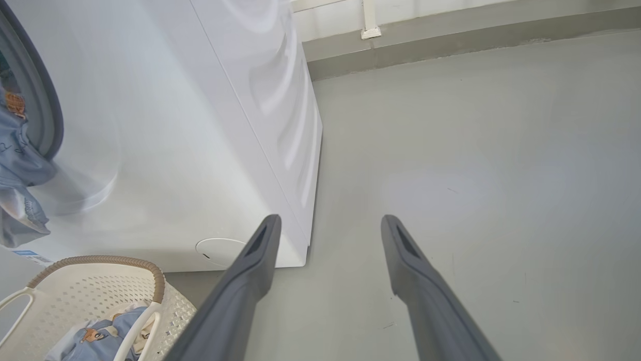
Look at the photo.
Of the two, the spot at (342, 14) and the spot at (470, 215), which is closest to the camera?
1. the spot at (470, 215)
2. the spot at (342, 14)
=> 1. the spot at (470, 215)
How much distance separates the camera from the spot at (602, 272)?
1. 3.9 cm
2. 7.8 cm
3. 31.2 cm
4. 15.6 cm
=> 3. 31.2 cm
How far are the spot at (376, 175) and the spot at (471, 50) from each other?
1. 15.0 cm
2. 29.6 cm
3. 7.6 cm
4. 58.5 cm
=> 4. 58.5 cm
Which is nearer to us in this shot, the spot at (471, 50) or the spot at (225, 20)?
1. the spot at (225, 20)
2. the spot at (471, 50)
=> 1. the spot at (225, 20)
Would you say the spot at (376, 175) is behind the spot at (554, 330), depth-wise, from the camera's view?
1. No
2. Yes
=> 2. Yes
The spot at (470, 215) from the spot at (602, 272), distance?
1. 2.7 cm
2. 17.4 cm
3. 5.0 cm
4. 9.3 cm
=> 2. 17.4 cm
